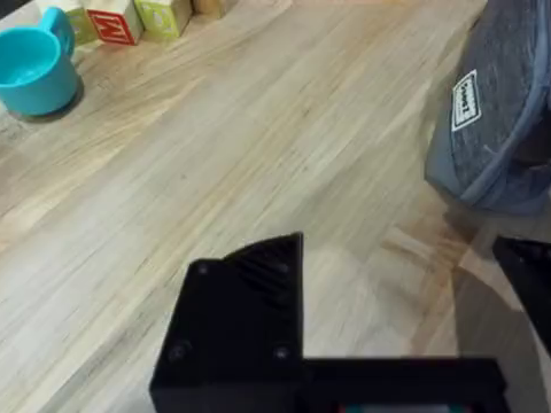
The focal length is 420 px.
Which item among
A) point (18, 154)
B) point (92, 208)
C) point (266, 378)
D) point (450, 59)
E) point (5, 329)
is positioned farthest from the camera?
point (450, 59)

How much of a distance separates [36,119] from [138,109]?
7.2 cm

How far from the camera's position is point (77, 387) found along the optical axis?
23.0cm

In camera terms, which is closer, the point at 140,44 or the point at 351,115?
the point at 351,115

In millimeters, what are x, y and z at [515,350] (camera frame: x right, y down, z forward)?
(136, 81, 226)

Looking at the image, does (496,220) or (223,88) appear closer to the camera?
(496,220)

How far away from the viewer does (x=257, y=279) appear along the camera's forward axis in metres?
0.158

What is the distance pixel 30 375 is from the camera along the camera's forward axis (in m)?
0.234

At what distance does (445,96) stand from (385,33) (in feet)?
0.258

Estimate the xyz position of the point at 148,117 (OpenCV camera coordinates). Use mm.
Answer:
(-92, -65, 313)

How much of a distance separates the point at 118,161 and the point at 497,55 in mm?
254

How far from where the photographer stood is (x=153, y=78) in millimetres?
331

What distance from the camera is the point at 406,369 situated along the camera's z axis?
0.341 ft

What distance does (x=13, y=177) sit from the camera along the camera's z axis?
294mm

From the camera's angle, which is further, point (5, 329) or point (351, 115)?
point (351, 115)

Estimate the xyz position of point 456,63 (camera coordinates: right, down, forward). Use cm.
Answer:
(14.5, -11.5, 32.7)

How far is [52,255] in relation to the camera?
0.873ft

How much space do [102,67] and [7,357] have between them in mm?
215

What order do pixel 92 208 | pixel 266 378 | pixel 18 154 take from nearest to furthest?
pixel 266 378 < pixel 92 208 < pixel 18 154

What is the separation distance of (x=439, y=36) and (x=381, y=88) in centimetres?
7.9

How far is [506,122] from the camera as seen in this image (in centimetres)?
22.5

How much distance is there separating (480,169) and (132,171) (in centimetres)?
22.4

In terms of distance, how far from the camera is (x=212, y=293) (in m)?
0.148
